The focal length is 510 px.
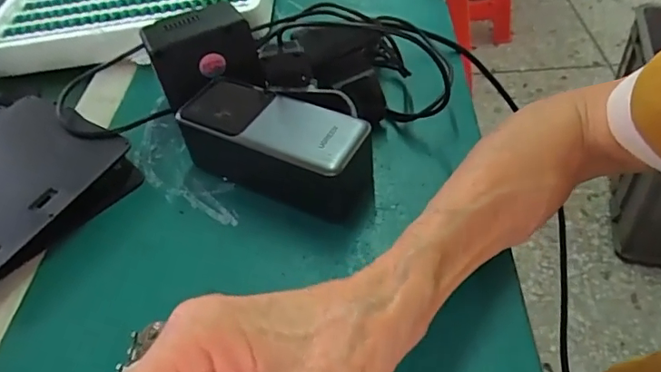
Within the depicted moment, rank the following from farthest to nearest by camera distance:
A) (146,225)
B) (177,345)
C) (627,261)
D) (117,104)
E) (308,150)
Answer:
(627,261) > (117,104) > (146,225) > (308,150) > (177,345)

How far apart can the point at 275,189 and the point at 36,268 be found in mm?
156

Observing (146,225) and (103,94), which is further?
(103,94)

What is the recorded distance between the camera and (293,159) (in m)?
0.32

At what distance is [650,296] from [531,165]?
1007mm

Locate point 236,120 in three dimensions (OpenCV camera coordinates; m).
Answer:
(-0.063, -0.045, 0.346)

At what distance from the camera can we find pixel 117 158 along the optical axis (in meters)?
0.37

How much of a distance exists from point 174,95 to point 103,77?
107 millimetres

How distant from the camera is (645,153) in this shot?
288mm

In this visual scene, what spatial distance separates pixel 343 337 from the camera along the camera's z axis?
184 millimetres

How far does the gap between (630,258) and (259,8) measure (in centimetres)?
104.2

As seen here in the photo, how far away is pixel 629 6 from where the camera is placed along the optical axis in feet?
5.97

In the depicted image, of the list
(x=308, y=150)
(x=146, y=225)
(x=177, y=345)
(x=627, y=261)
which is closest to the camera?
(x=177, y=345)

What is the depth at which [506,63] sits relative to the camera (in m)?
1.75

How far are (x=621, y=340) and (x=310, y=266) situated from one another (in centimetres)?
96.7

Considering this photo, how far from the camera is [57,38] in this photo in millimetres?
471

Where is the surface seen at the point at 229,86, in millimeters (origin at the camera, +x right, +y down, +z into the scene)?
(-73, -72, 367)

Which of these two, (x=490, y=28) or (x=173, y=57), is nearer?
(x=173, y=57)

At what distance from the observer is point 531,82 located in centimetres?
166.6

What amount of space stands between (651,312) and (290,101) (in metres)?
1.05

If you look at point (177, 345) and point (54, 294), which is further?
point (54, 294)

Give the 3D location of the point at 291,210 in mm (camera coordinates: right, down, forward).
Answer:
(-26, 16, 349)

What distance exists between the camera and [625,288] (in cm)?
111.4
